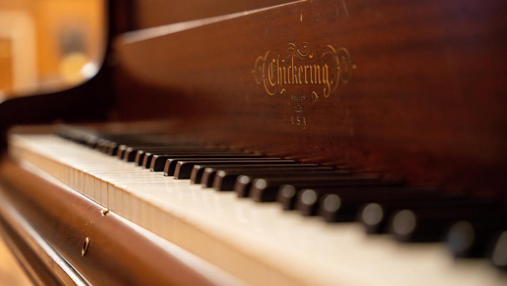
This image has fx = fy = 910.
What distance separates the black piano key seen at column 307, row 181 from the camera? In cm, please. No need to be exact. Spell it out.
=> Forty-seven centimetres.
